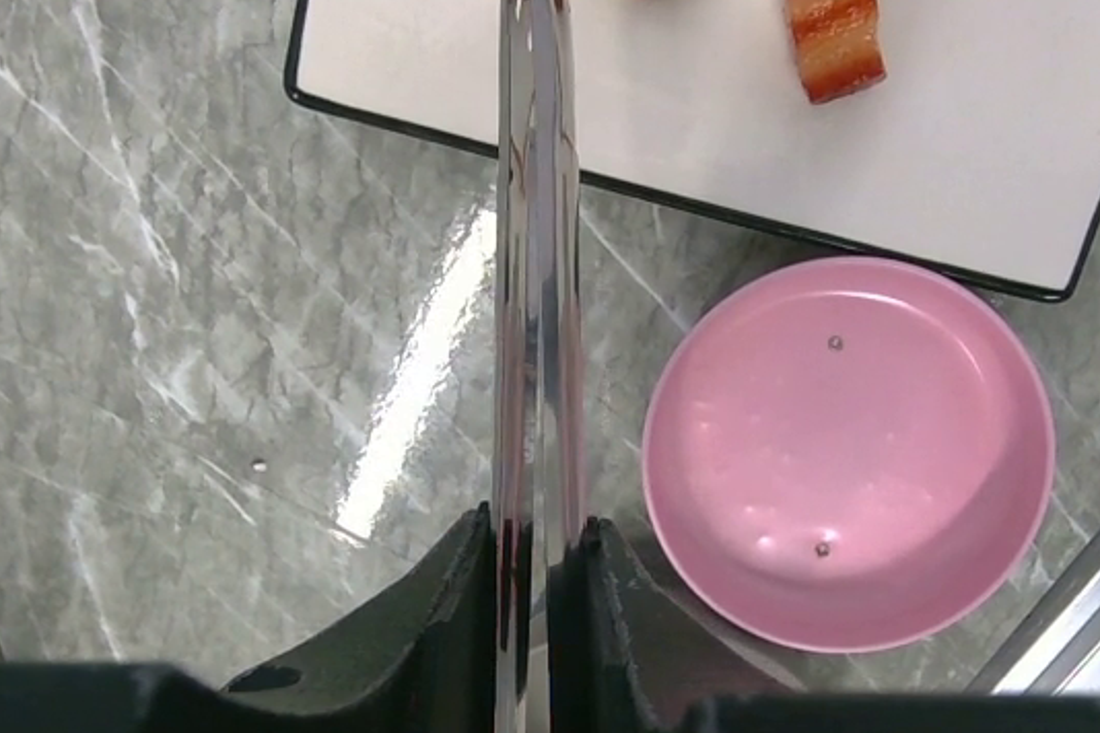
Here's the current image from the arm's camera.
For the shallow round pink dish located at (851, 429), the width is 11.1 cm.
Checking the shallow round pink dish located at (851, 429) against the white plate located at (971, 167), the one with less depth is the white plate.
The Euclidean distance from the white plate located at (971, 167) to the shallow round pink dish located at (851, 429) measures 8.0 cm.
